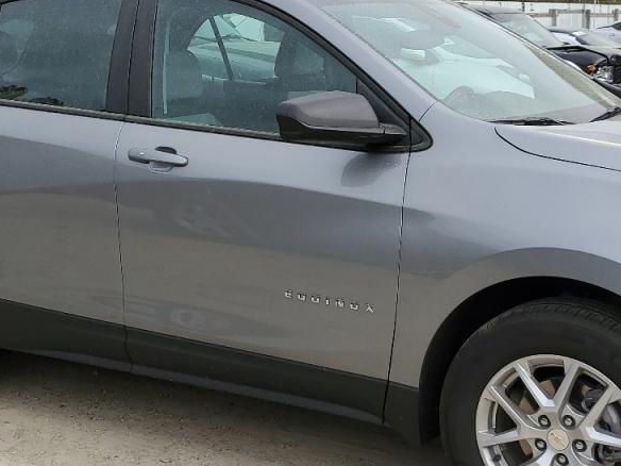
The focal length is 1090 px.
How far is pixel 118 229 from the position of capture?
3953 millimetres

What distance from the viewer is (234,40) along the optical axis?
386cm

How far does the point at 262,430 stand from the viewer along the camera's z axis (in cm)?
436

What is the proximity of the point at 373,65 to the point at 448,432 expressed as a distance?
3.93 ft

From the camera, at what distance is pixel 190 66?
3.94 m

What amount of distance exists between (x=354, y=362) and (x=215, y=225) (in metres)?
0.67

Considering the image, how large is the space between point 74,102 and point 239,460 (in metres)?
1.48

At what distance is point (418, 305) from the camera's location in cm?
332

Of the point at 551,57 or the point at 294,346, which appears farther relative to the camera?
the point at 551,57

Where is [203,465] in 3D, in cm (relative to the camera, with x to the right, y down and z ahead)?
(-39, 86, 403)

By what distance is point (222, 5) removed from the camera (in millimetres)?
3912

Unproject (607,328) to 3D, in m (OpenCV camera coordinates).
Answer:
(0.83, 0.27, 2.98)

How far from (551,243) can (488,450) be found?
672 millimetres

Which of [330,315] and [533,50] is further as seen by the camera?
[533,50]

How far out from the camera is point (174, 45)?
4.00 metres

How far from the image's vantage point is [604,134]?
11.0 ft

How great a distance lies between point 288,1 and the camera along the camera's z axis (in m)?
3.78

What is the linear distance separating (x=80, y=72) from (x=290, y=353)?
1403 mm

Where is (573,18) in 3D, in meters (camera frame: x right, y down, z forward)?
(10.61, -8.63, 43.46)

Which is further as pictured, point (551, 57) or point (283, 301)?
point (551, 57)

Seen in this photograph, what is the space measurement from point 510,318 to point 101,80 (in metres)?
1.86
